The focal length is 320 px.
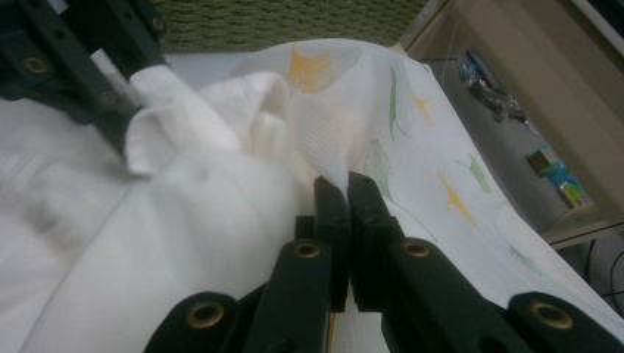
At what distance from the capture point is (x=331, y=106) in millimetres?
148

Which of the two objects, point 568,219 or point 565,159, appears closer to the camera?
point 565,159

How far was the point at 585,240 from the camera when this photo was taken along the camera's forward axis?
142.1cm

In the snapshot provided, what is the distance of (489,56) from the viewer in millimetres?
1518

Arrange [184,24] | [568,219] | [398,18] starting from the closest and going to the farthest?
[184,24] < [398,18] < [568,219]

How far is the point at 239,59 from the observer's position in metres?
0.333

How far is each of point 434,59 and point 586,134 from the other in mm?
946

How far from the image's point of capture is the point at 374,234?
79 millimetres

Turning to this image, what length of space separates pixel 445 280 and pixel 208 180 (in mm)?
116

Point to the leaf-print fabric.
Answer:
(411, 125)

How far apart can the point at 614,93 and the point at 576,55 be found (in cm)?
20.0

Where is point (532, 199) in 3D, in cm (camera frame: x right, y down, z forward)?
(125.6, 12.4, 179.8)

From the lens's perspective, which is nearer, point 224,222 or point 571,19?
point 224,222

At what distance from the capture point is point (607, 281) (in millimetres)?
1669

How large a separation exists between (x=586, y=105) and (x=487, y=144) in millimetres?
613

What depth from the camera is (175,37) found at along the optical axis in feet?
0.942

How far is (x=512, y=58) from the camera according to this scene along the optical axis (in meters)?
1.435

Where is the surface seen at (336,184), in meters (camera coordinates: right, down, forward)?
(0.008, 0.002, 0.105)
